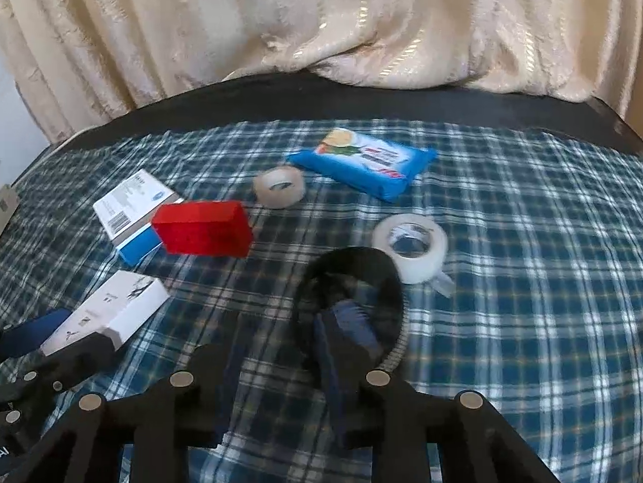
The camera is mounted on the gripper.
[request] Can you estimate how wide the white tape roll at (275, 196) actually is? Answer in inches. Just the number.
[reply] 1.5
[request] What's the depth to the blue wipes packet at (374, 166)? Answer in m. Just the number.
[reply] 0.204
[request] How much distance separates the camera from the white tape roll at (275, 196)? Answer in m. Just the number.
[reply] 0.223
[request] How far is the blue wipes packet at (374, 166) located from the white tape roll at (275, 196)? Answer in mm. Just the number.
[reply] 73
